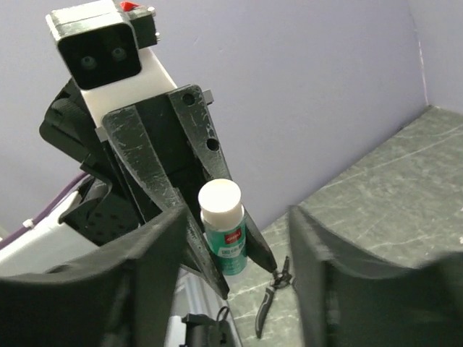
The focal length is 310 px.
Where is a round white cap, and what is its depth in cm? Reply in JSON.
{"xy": [220, 191], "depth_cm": 14.8}
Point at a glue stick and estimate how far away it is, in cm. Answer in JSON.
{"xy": [222, 213], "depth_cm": 14.1}
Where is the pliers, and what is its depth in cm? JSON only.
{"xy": [281, 277], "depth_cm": 65.9}
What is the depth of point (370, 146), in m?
0.840
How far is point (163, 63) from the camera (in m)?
0.600
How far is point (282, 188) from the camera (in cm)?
80.7
